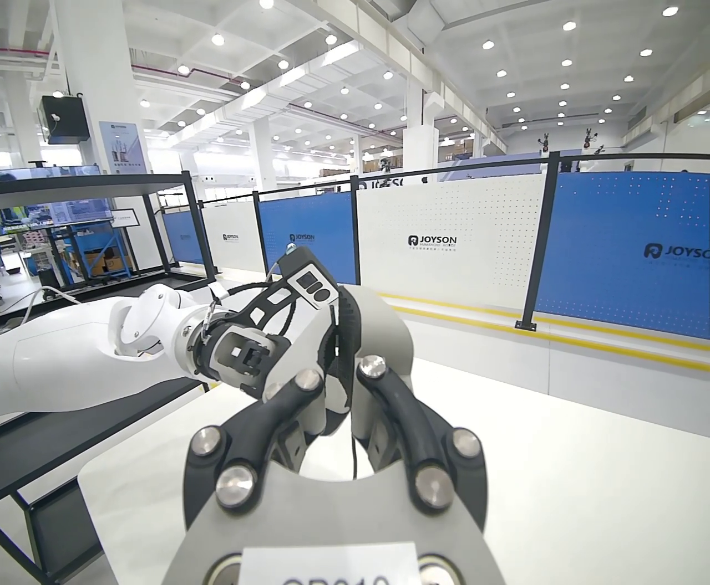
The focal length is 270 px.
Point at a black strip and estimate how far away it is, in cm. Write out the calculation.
Pixel: (526, 323)
Endpoints: (525, 329), (550, 152)
Apparent size = sqrt((550 - 525)**2 + (329 - 152)**2) = 179 px
Physical size ~ 108.5 cm
Distance from the camera = focal length * physical size / apparent size = 270 * 108.5 / 179 = 163.7 cm
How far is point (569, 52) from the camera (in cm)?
372.1
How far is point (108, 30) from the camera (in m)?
2.161
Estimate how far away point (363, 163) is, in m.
6.103
